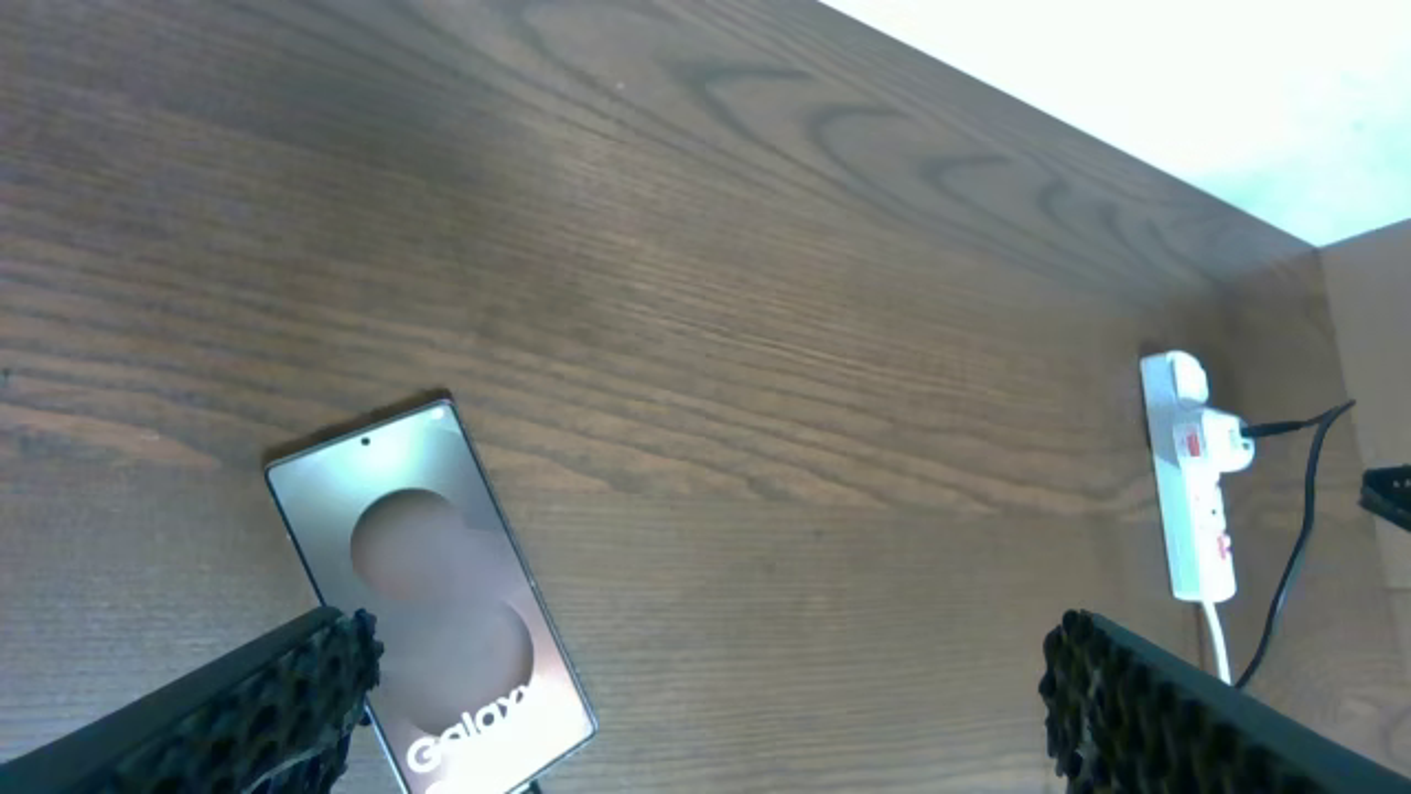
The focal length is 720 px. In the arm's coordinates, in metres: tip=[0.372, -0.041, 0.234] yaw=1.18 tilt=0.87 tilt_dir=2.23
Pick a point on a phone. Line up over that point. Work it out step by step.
Phone: at (431, 585)
Spot straight below the gripper: (411, 611)
Error right in the image ≈ 0.007 m
Error up in the image ≈ 0.010 m
Image right, in the arm's axes = (cos(yaw), sin(yaw)) = (cos(1.18), sin(1.18)) = (0.381, 0.925)
Image up, in the arm's axes = (-sin(yaw), cos(yaw)) = (-0.925, 0.381)
Move = error right · image right + error up · image up = 0.007 · (0.381, 0.925) + 0.010 · (-0.925, 0.381) = (-0.007, 0.010) m
New position = tip + move = (0.372, -0.041) + (-0.007, 0.010) = (0.365, -0.031) m
Length of the move = √((-0.007)² + 0.010²) = 0.012 m
Lined up before the move (within 0.02 m)? 0.012 < 0.02, so yes
